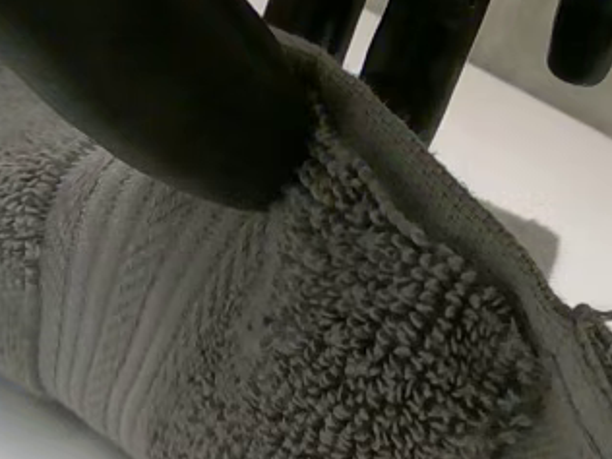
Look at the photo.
The real-world distance between the spot at (529, 212) and the spot at (55, 454) is approximately 34.6 centimeters.
Looking through the camera, the spot at (580, 124) is about 66.0 centimeters away.
Between the spot at (496, 8) and the spot at (529, 212), the one more in the foreground is the spot at (529, 212).
